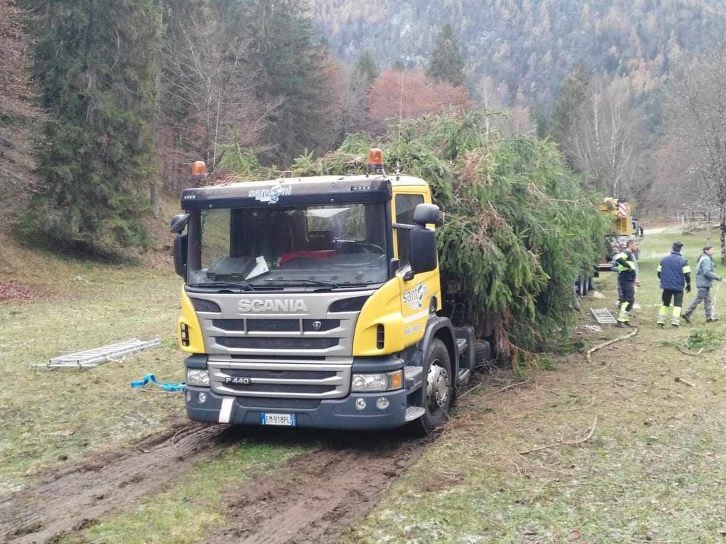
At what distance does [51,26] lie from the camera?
2627cm

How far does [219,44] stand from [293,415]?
32.6 meters

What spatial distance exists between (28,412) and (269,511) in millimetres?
4477

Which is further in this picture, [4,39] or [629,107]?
[629,107]

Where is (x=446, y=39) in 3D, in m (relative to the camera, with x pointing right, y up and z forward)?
(7.96, 22.02, 67.36)

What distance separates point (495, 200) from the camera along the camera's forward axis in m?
9.46

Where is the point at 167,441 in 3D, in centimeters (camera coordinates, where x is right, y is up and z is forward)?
(-201, -174, 743)

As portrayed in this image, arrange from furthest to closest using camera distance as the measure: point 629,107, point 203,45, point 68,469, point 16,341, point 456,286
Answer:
point 629,107 > point 203,45 > point 16,341 > point 456,286 > point 68,469

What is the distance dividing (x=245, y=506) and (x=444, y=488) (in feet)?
5.16

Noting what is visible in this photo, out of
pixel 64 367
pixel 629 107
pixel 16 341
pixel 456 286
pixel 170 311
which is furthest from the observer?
pixel 629 107

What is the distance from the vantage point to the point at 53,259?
85.7 ft

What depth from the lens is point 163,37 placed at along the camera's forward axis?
107 ft

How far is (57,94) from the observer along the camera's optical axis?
26.7 meters

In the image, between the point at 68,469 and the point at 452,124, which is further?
the point at 452,124

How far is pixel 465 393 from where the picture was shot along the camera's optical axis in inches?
356

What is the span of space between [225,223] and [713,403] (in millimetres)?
5944

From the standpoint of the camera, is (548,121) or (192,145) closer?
(192,145)

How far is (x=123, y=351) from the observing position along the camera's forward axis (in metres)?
11.9

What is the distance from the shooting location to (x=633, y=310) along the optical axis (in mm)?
17014

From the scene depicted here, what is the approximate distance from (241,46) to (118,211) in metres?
11.9

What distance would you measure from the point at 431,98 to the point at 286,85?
11346mm

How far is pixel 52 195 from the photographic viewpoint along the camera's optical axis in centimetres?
2659

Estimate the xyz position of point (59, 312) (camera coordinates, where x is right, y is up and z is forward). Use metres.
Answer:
(-7.63, -1.02, 18.32)
